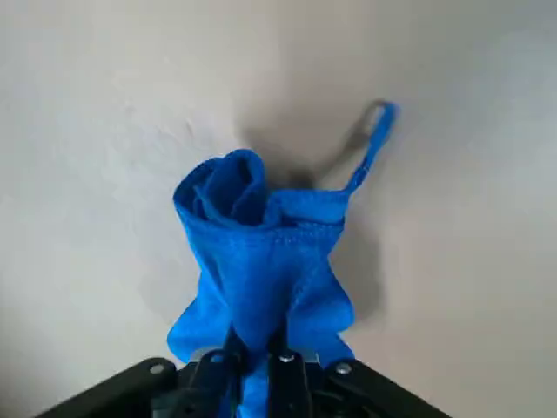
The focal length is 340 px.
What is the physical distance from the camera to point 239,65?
0.542ft

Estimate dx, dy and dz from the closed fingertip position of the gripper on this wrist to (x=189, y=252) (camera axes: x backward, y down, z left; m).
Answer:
(-0.054, -0.029, 0.048)

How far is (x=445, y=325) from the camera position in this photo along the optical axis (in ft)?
0.735

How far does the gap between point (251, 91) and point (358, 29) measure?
58 mm

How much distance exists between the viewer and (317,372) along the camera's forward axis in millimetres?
108

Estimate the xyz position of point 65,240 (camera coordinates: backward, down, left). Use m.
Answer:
(-0.213, 0.019, 0.136)

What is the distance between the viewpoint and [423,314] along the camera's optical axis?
222mm

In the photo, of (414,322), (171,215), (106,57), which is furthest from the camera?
(414,322)

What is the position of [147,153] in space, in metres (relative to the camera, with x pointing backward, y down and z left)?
(-0.187, -0.032, 0.074)

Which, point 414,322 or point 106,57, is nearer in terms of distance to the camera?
point 106,57

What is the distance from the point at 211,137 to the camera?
181 millimetres

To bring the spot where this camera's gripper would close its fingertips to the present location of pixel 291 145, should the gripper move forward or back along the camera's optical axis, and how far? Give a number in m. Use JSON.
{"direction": "forward", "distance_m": 0.024}

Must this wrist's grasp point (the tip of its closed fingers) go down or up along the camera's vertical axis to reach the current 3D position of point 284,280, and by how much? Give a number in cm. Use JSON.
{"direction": "up", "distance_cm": 2.9}

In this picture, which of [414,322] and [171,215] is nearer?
[171,215]

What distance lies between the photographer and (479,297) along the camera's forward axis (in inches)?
8.38

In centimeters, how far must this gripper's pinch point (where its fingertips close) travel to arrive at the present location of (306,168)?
8.6

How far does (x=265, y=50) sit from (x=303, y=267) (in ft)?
0.347

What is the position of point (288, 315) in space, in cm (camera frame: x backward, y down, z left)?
(-13.3, 4.2, -0.3)

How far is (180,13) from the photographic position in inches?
6.19

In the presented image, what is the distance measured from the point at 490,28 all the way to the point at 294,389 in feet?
0.559

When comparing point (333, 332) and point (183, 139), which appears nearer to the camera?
point (333, 332)

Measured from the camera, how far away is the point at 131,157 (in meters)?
0.188

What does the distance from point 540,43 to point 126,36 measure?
0.634 ft

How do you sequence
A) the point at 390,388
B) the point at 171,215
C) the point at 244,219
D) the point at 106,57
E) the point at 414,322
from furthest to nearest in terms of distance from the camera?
1. the point at 414,322
2. the point at 171,215
3. the point at 106,57
4. the point at 244,219
5. the point at 390,388

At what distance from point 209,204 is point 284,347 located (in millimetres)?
57

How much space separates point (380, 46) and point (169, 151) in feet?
0.396

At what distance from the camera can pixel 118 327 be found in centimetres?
23.9
